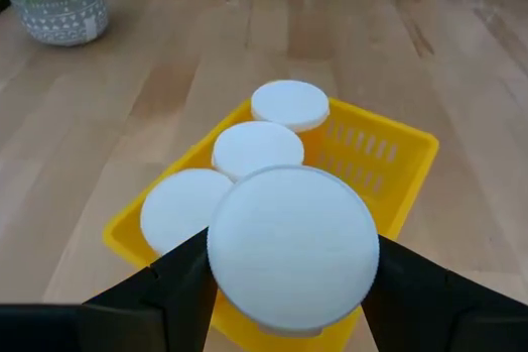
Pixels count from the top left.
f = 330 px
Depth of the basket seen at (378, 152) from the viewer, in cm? The depth is 20.1cm.
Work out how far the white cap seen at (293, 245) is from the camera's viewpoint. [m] Approximately 0.082m.
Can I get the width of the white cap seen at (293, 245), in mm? My estimate is 43mm.
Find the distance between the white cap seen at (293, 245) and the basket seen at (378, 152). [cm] Around 14.3cm.
